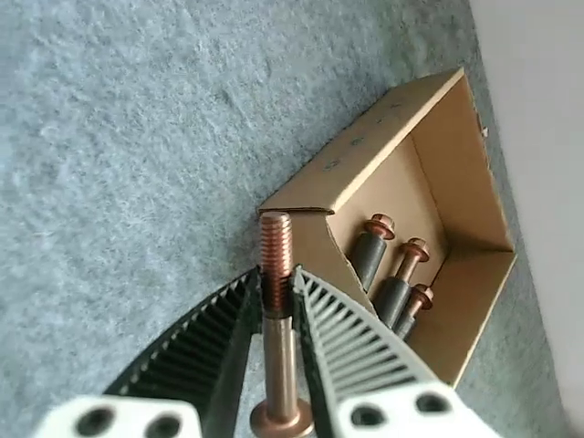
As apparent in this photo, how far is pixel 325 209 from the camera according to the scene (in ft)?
0.576

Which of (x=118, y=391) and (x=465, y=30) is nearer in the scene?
(x=118, y=391)

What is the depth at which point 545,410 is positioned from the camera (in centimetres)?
47.3

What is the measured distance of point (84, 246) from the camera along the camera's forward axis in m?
0.158

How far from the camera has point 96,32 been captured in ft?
0.535

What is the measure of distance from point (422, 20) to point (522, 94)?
0.439ft

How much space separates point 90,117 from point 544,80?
14.79 inches

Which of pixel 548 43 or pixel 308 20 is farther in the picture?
pixel 548 43

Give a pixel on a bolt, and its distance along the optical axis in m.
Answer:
[278, 321], 0.122 m

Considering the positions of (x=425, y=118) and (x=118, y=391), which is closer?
(x=118, y=391)

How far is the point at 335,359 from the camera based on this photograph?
9.3 cm

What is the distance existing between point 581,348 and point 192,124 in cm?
51.2

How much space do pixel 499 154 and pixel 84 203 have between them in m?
0.385

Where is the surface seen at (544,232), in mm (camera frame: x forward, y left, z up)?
(439, -267, -14)

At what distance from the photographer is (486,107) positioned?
0.393 m

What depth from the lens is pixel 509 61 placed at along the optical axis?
1.242 ft

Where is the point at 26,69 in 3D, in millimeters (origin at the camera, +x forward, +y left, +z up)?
(147, 95, 53)

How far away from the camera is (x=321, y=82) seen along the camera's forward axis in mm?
248
